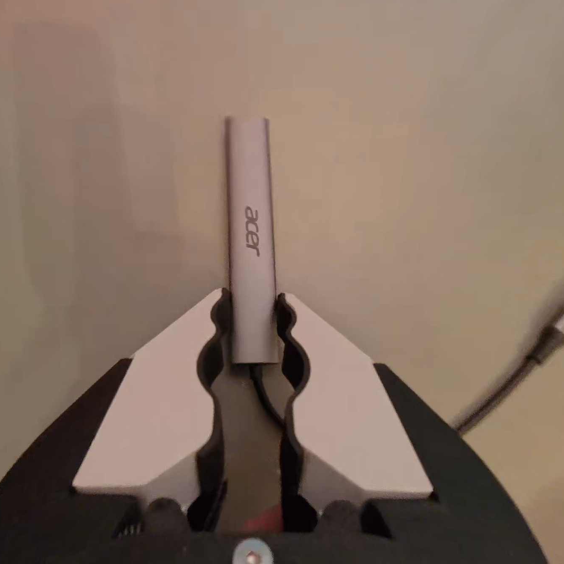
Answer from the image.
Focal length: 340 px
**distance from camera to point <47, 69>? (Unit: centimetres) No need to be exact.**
Roughly 19 centimetres

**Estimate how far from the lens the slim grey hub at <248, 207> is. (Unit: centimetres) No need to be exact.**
Roughly 17 centimetres

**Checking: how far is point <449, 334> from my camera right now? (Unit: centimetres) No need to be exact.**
Roughly 16 centimetres

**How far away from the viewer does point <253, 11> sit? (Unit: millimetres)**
Roughly 210 millimetres

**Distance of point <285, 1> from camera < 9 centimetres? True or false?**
False

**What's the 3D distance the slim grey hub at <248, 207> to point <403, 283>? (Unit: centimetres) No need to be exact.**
Roughly 8 centimetres

